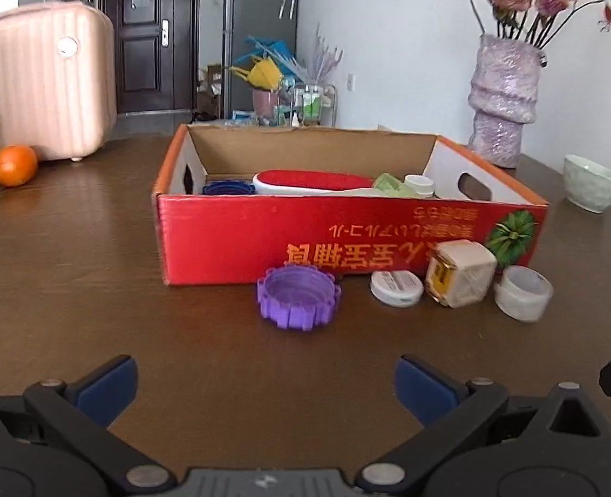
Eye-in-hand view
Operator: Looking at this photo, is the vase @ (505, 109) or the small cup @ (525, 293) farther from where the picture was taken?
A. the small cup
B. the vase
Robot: B.
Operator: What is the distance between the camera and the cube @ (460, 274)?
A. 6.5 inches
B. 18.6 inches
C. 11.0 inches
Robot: C.
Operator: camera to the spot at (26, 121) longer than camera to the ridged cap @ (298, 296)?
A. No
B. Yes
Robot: B.
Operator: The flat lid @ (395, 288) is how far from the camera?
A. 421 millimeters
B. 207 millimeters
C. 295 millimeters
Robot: C.
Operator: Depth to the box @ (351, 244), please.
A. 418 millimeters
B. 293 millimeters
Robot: B.
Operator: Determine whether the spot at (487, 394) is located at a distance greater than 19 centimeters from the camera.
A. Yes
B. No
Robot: B.
